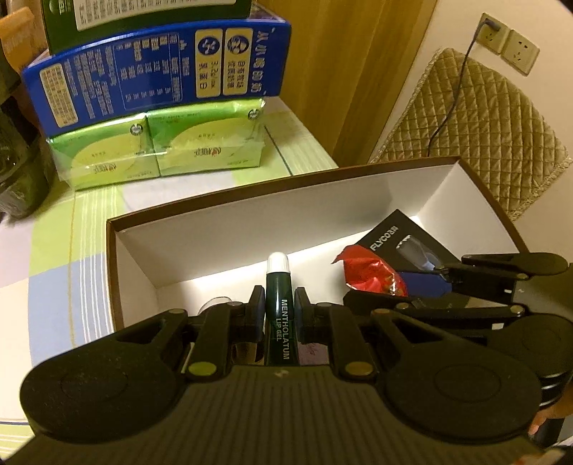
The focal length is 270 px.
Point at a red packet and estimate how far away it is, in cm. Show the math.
Position in the image: (367, 272)
Endpoints: (361, 290), (383, 260)
Apparent size = √((383 - 361)² + (290 - 260)²) = 37 px
Physical size ≈ 2.4 cm
Depth = focal length × physical size / apparent size = 270 × 2.4 / 37 = 17.5 cm
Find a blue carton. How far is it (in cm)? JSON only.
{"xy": [183, 63], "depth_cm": 20.8}
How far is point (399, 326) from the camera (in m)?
0.085
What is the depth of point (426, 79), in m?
0.530
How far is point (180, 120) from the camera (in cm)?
25.2
